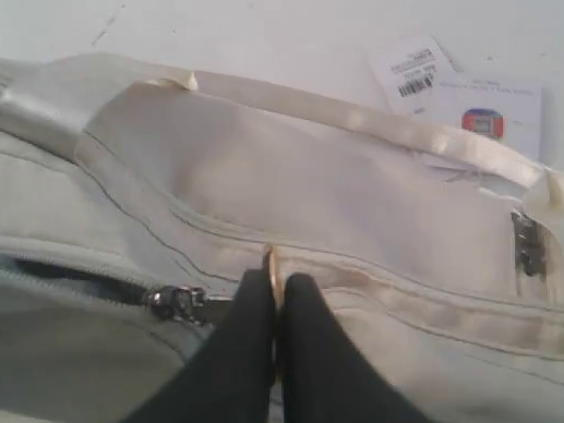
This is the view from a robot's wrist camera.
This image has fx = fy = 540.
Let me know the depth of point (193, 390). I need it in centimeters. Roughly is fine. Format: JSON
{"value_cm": 7}
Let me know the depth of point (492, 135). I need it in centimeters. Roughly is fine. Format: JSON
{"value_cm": 36}
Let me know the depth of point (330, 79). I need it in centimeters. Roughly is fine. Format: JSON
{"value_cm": 38}
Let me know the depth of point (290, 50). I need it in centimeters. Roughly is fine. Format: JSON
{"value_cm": 39}
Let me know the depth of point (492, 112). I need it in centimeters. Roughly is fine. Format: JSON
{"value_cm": 36}
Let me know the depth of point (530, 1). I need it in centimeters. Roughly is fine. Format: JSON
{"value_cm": 37}
